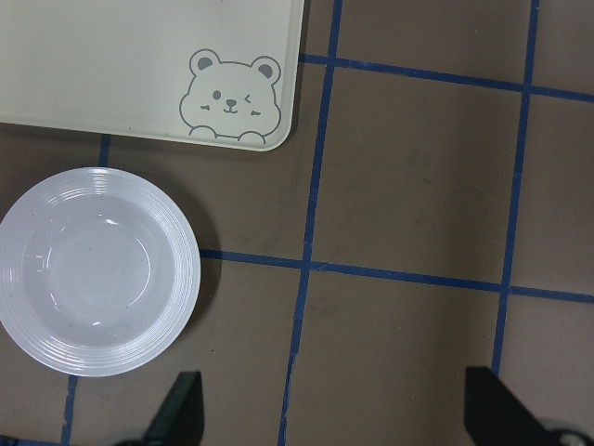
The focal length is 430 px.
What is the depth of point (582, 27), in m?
0.514
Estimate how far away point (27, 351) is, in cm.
45.5
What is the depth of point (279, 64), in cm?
49.9
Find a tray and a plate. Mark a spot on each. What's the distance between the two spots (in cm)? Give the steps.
Tray: at (112, 66), depth ≈ 49.1 cm
Plate: at (96, 268), depth ≈ 48.7 cm
Offset in the image plane ≈ 23.1 cm
Depth offset = 49.1 − 48.7 = 0.4 cm
Total distance = √(offset in the image plane² + depth offset²) = √(23.1² + 0.4²) = 23.1 cm
